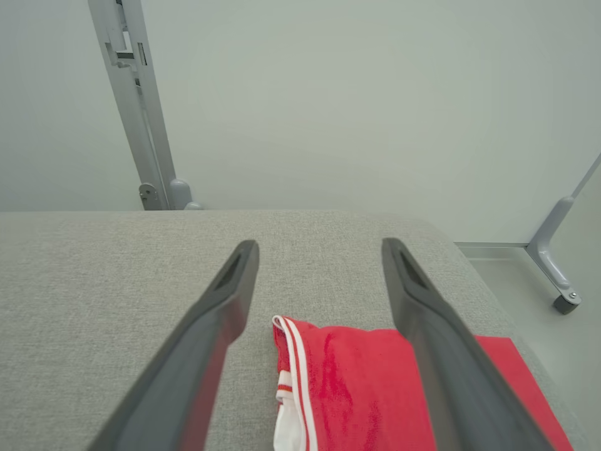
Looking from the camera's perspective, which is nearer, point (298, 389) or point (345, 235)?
point (298, 389)

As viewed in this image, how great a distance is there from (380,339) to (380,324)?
0.032 metres

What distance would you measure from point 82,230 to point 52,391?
0.179m

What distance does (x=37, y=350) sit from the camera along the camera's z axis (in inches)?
9.09

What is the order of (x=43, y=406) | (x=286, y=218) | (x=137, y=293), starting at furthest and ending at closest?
1. (x=286, y=218)
2. (x=137, y=293)
3. (x=43, y=406)

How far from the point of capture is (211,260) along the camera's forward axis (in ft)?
1.046

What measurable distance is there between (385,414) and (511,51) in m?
0.514

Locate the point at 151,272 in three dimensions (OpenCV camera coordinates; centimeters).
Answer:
(-14.3, 4.6, 29.8)

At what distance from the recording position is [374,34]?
16.22 inches

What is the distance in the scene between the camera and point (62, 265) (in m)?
0.295

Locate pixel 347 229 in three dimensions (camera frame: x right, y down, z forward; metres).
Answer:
(0.060, 0.005, 0.389)

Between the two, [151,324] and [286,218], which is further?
[286,218]

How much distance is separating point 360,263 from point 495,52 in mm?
380

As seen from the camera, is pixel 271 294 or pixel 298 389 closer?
pixel 298 389

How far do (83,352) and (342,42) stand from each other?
1.490 feet

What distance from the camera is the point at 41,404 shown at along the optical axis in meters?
0.204

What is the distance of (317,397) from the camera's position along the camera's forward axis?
21.0cm

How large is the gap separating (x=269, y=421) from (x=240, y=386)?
0.033 m

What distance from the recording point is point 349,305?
0.294 meters

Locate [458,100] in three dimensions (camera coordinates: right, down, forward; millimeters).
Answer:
(249, -197, 474)

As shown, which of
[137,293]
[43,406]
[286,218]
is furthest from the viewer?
[286,218]

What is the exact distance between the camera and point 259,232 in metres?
0.364

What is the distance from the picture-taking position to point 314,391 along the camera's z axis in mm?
213
